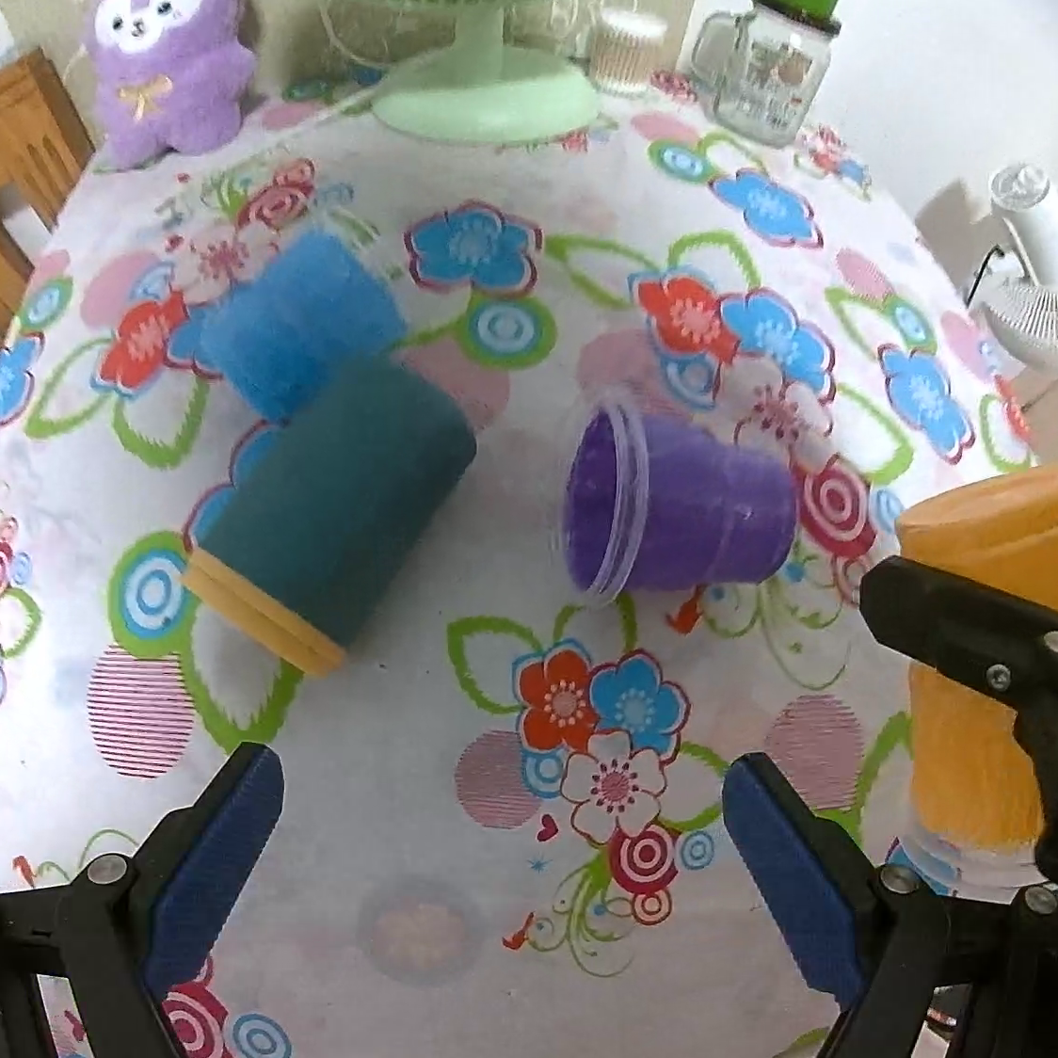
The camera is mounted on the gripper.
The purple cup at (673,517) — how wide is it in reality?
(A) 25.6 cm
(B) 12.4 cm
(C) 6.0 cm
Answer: C
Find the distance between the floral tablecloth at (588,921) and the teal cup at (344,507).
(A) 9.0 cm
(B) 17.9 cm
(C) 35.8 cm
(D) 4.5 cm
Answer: B
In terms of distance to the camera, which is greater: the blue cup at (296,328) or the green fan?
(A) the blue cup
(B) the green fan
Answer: B
